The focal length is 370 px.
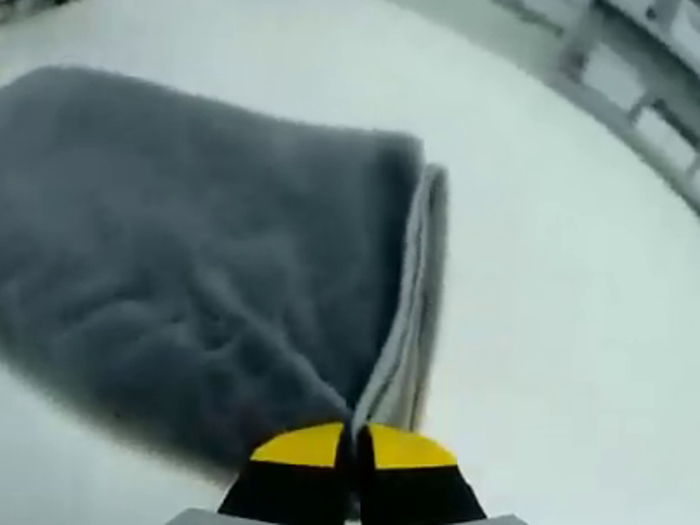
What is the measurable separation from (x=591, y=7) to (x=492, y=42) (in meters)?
0.840

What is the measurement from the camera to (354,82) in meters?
0.348

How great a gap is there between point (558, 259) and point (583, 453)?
6.06 inches

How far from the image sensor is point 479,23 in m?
2.170

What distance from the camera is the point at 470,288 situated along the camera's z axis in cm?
20.4

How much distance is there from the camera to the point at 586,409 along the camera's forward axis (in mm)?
171

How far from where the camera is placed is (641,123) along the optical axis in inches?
64.92

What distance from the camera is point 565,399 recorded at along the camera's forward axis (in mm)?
172

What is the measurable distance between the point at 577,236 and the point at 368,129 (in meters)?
0.213

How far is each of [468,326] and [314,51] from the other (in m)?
0.366

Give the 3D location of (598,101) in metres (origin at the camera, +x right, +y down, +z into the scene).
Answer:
(1.553, -0.992, 1.740)

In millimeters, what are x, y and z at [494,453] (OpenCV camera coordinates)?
(66, 87, 142)

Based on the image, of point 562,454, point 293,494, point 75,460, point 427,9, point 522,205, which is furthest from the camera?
point 427,9

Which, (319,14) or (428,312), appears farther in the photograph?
(319,14)

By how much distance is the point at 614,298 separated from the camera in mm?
251

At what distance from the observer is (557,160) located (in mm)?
403

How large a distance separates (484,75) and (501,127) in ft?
0.785

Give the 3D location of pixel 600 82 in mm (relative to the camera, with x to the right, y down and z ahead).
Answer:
(1579, -1120, 1705)

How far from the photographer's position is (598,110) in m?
1.762

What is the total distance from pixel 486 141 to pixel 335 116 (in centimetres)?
16.9

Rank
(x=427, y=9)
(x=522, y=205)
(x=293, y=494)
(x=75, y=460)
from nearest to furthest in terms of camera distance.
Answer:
(x=293, y=494) < (x=75, y=460) < (x=522, y=205) < (x=427, y=9)

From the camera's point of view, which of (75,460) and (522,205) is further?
(522,205)

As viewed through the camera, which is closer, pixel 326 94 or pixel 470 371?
pixel 470 371
